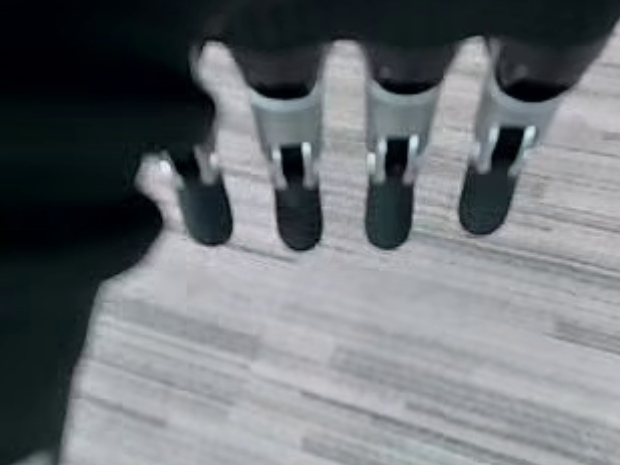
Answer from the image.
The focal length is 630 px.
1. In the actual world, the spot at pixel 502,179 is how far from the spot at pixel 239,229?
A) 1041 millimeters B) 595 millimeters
B)
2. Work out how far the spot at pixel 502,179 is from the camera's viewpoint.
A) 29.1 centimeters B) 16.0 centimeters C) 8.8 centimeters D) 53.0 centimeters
B)
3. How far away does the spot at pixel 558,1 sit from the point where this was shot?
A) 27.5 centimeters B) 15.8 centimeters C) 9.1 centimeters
C)
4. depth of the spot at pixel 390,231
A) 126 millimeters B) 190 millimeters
B)
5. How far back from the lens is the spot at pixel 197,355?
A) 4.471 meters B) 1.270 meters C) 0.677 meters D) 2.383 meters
C)
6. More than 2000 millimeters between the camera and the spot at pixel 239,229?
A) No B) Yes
A)
